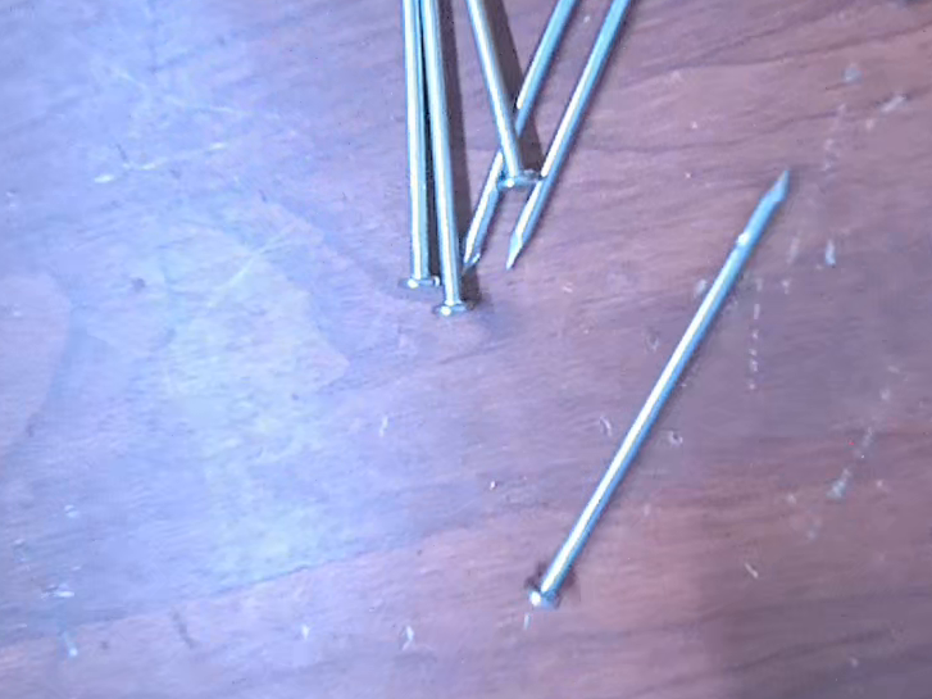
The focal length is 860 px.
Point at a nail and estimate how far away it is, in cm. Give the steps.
Location: (737, 257)
Edge pixels: (538, 606), (780, 174)
Size in the image = sqrt((780 - 538)**2 + (606 - 174)**2) = 495 px
Physical size ~ 7.5 cm
Depth = focal length * physical size / size in the image = 860 * 7.5 / 495 = 13.0 cm
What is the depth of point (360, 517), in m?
0.143
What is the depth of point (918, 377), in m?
0.132
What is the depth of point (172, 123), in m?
0.137
